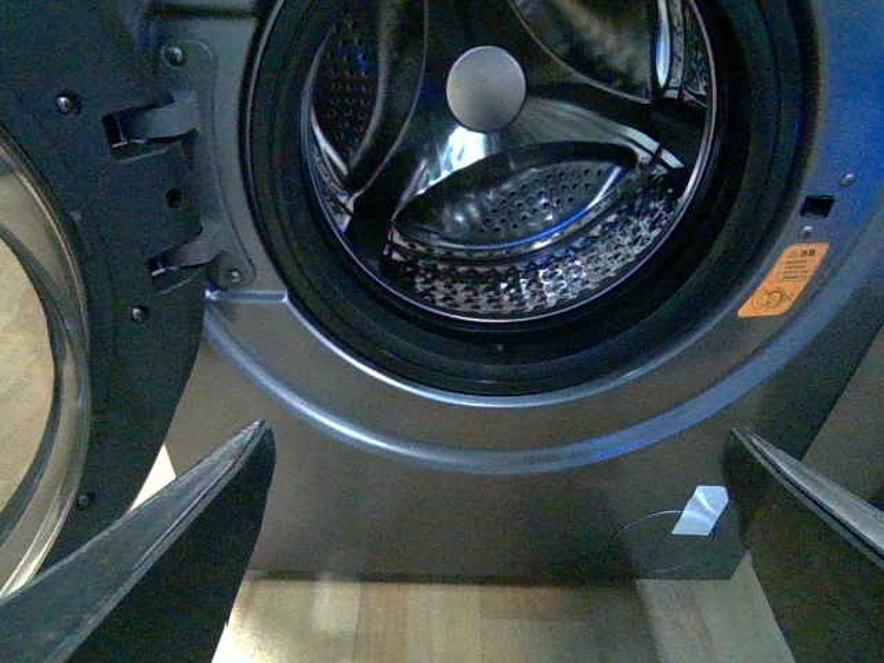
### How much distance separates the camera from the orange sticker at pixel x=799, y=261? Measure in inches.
15.6in

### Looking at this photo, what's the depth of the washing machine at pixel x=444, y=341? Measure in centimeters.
50.0cm

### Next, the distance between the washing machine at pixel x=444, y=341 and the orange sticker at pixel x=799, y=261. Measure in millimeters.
283mm

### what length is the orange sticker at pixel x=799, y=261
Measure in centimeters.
6.4cm

